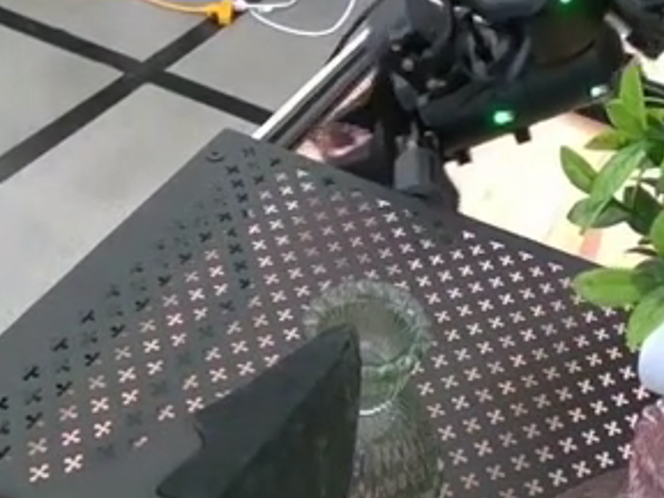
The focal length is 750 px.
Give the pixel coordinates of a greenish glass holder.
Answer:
(372, 400)

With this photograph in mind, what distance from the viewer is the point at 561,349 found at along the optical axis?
338 mm

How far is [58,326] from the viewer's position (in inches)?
13.35

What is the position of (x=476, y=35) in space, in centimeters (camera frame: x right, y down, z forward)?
(7.9, -11.7, 40.0)

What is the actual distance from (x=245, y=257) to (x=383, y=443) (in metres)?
0.137

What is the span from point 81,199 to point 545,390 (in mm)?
1660

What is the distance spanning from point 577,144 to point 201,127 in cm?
150.0

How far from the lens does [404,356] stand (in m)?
0.251

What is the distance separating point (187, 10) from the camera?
2.438 meters

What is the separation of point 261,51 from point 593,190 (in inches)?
84.19

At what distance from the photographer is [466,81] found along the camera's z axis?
0.422 meters

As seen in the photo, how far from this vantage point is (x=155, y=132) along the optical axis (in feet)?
6.616

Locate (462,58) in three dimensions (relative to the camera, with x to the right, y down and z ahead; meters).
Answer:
(0.073, -0.107, 0.412)

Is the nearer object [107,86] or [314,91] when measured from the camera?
[314,91]

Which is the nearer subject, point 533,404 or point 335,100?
point 533,404

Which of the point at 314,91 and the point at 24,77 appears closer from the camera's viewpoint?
the point at 314,91

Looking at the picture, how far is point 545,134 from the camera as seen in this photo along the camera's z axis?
26.45 inches

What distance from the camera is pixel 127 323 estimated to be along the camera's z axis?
1.116ft
